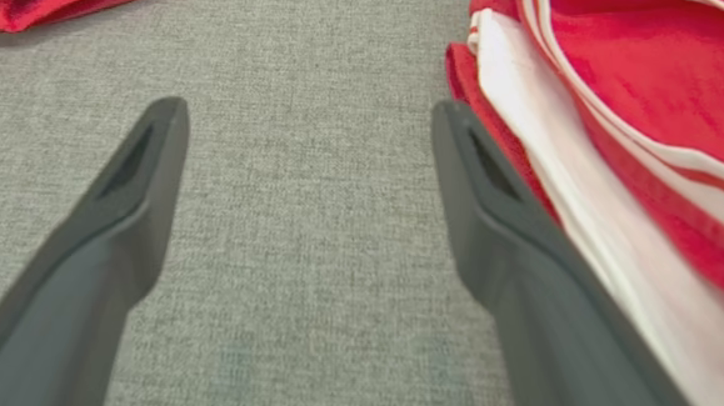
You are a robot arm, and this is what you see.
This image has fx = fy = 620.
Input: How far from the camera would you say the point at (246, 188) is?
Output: 17.5 centimetres.
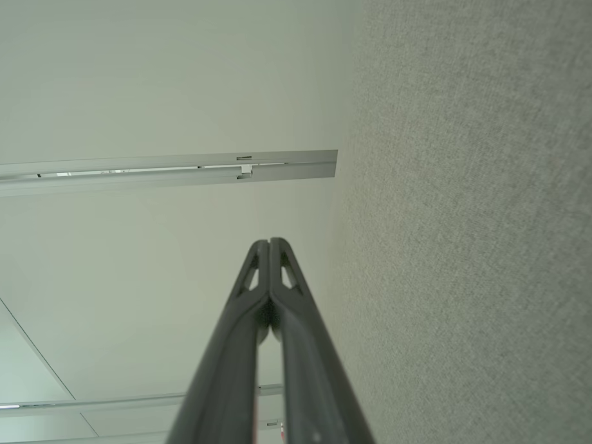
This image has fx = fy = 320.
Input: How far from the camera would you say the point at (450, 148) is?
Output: 20.4 centimetres.
